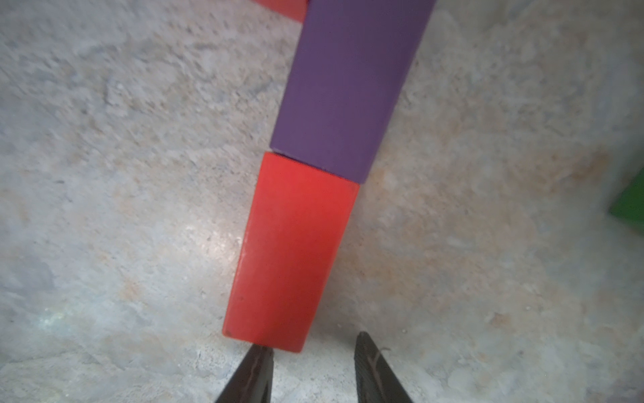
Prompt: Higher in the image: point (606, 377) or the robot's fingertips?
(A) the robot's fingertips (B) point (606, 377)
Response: A

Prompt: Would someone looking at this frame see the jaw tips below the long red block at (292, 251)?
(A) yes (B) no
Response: A

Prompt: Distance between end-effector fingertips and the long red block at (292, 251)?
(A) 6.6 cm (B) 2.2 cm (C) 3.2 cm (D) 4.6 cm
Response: D

